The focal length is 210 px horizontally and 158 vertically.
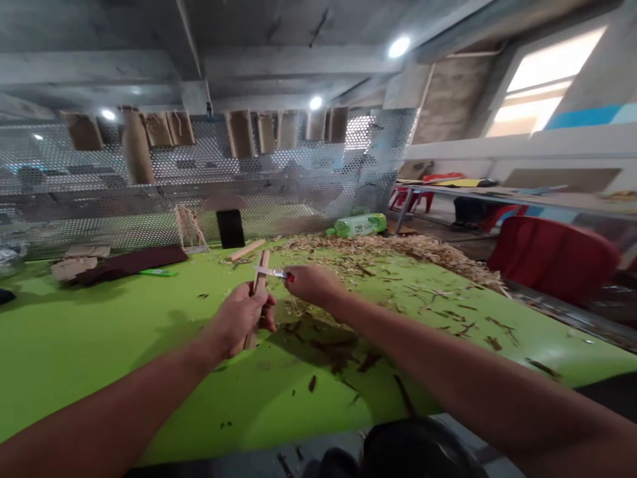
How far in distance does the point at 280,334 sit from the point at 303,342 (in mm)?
40

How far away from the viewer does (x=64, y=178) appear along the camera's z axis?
169.9 centimetres

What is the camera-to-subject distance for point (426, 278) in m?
0.586

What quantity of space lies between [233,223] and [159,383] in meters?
0.570

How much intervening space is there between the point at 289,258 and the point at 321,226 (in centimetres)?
32.2

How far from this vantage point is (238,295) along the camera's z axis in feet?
0.972

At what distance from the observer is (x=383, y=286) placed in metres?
0.534

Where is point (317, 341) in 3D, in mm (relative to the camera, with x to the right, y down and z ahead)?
(-3, 217, 348)

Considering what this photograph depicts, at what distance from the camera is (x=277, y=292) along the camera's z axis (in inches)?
18.25

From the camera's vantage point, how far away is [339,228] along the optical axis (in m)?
0.824

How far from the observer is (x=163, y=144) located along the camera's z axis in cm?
46.4

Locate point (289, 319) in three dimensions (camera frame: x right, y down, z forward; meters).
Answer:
(-0.052, 0.196, 0.386)

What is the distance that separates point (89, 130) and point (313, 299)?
701 mm

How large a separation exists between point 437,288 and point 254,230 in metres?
0.606

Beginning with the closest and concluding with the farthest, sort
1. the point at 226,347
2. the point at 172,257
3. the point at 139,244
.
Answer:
the point at 226,347 → the point at 172,257 → the point at 139,244

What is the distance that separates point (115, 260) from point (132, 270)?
119 mm

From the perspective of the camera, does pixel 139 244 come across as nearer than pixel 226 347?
No

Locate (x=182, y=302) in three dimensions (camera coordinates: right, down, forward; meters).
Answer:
(-0.285, 0.182, 0.386)

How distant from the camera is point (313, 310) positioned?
16.61 inches

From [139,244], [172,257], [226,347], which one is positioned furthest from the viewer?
[139,244]

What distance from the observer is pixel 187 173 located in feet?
15.624

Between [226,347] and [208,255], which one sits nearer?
[226,347]
